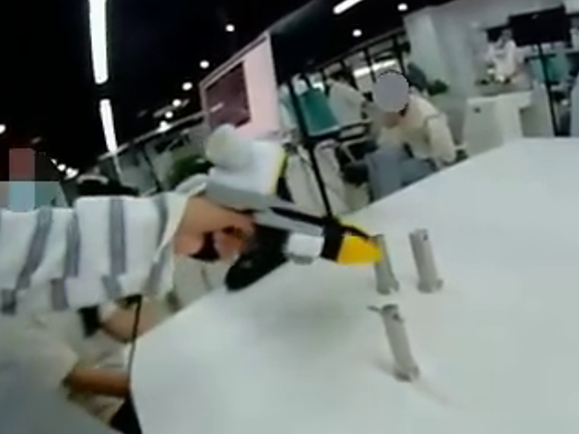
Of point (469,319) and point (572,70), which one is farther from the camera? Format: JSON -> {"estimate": "point (572,70)"}
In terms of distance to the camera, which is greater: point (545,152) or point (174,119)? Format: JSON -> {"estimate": "point (174,119)"}
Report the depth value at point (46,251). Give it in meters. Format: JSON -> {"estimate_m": 0.318}
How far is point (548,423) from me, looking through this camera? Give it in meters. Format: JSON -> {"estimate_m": 0.173}
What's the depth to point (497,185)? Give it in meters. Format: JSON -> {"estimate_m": 0.655}
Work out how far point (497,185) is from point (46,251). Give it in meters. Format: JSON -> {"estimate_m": 0.705}
